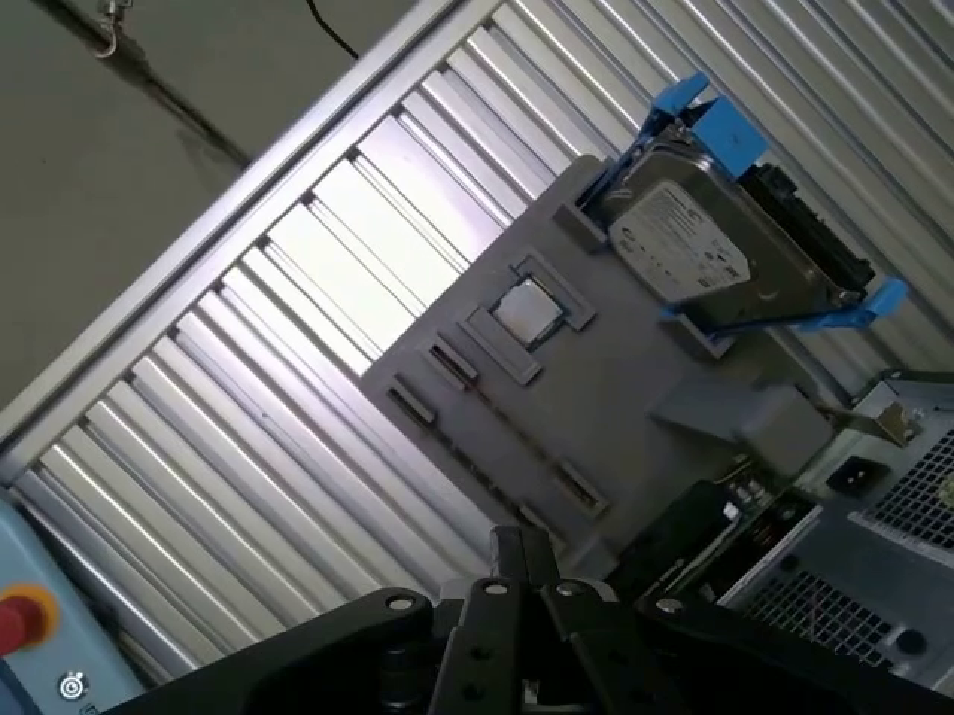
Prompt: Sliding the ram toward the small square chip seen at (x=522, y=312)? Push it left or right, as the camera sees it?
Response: left

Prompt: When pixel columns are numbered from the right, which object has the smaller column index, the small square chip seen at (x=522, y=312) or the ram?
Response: the ram

